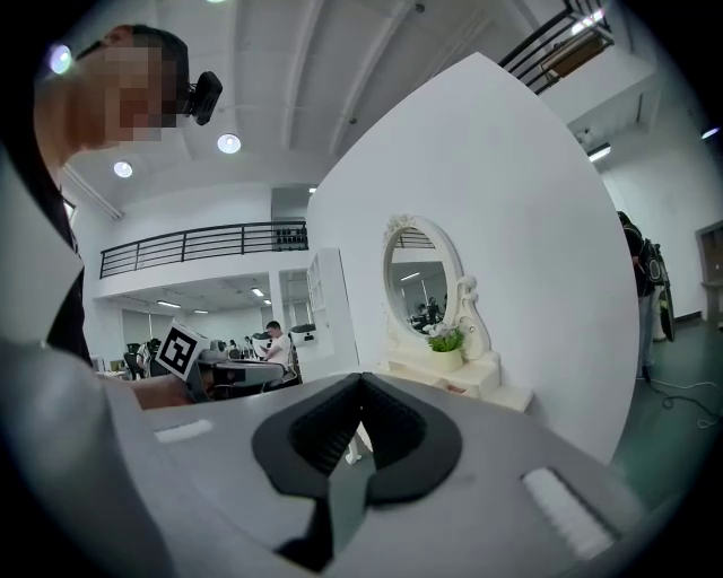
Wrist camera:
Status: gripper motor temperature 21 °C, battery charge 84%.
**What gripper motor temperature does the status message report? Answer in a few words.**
21 °C

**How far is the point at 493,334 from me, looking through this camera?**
531 millimeters.

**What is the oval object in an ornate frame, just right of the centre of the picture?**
It is a mirror in an ornate white frame.

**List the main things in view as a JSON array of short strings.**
["gripper", "mirror", "potted plant", "white dressing table", "black and white marker", "people", "balcony railing", "ceiling lights", "cable"]

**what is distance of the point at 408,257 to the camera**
945 millimeters.

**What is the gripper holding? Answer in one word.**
Nothing

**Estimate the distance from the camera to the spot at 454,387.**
522 millimeters.

